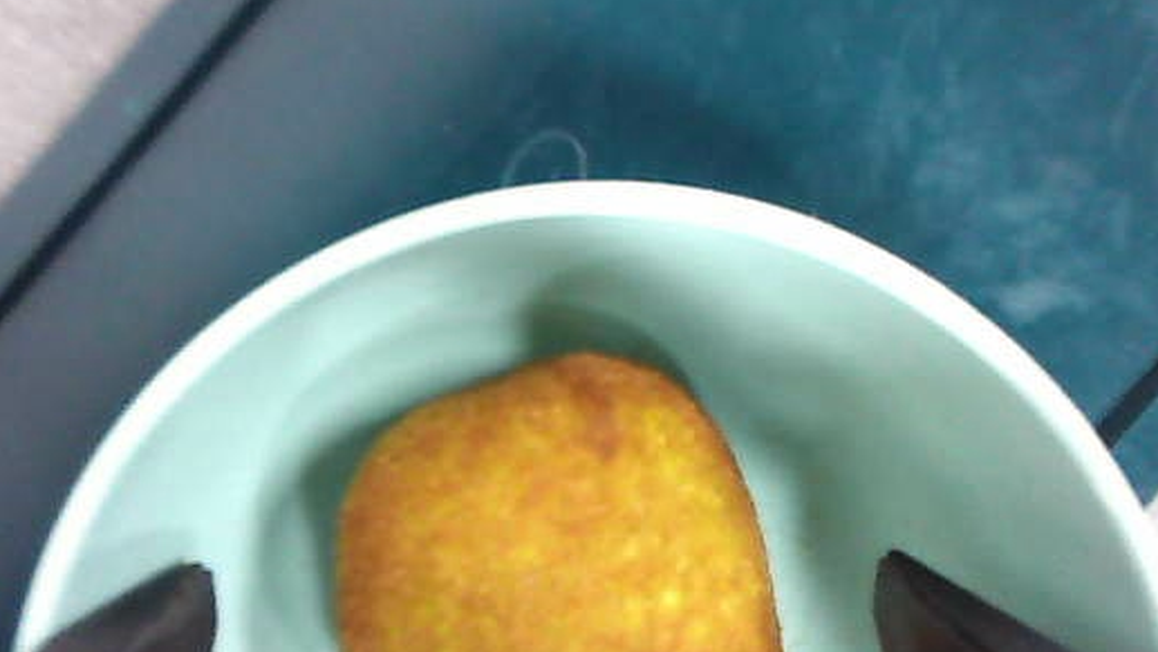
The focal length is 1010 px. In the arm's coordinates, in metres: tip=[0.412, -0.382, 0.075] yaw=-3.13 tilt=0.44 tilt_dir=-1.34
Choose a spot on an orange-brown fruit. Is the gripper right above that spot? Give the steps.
Orange-brown fruit: pixel (565, 619)
Spot straight below the gripper: (558, 586)
Error right in the picture ≈ 0.001 m
Error up in the picture ≈ -0.003 m
Picture right, in the arm's axes = (cos(yaw), sin(yaw)) = (cos(-3.13), sin(-3.13)) = (-1.000, -0.012)
Picture up, in the arm's axes = (-sin(yaw), cos(yaw)) = (0.012, -1.000)
Move = error right · picture right + error up · picture up = 0.001 · (-1.000, -0.012) + (-0.003) · (0.012, -1.000) = (-0.001, 0.003) m
New position = tip + move = (0.412, -0.382) + (-0.001, 0.003) = (0.411, -0.379) m
Length of the move = √((-0.001)² + 0.003²) = 0.003 m
Lined up (within 0.02 m)? 0.003 < 0.02, so yes
